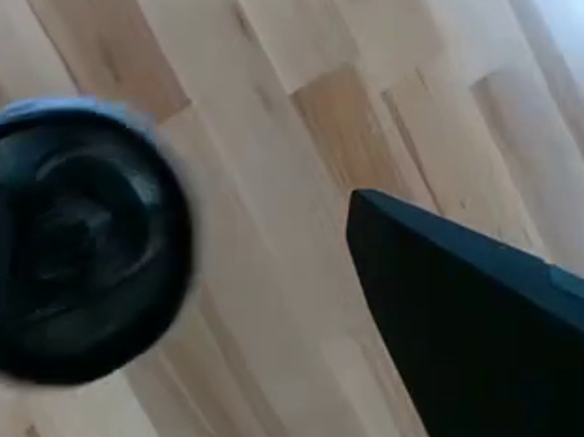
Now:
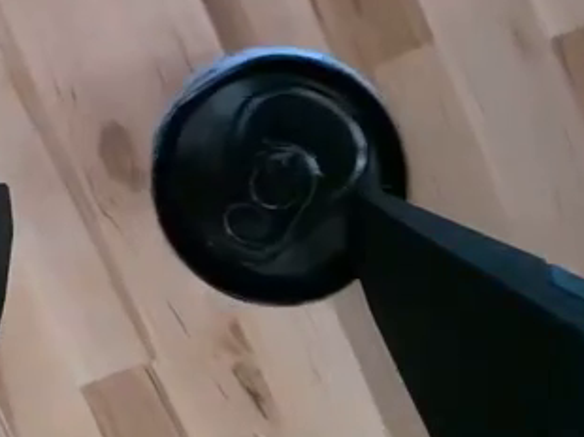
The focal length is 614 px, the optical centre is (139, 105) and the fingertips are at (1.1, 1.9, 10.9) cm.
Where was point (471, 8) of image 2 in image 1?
[221, 73]
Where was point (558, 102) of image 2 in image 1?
[303, 152]
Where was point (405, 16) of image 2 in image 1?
[162, 85]
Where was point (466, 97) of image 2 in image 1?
[226, 155]
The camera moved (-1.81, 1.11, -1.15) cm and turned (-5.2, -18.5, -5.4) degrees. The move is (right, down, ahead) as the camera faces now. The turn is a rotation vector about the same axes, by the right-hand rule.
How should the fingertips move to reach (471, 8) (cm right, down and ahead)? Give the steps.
In image 1: (221, 73)
Lens distortion: small, but the point shifts too little to triangulate reliably
Estimated depth ≈ 27.2 cm
Right of the camera ≈ 14.9 cm
Down from the camera ≈ -4.4 cm
From the fingertips = (right, down, depth) - fingertips = (14.9, -4.4, 27.2) - (1.1, 1.9, 10.9) = (13.8, -6.3, 16.3) cm
Between the fingers? no
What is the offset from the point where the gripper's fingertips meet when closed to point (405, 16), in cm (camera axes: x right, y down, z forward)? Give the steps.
In image 1: (162, 85)
Lens distortion: small, but the point shifts too little to triangulate reliably
Estimated depth ≈ 27.6 cm
Right of the camera ≈ 12.1 cm
Down from the camera ≈ -4.1 cm
From the fingertips = (right, down, depth) - fingertips = (12.1, -4.1, 27.6) - (1.1, 1.9, 10.9) = (11.0, -6.0, 16.7) cm
Between the fingers? no
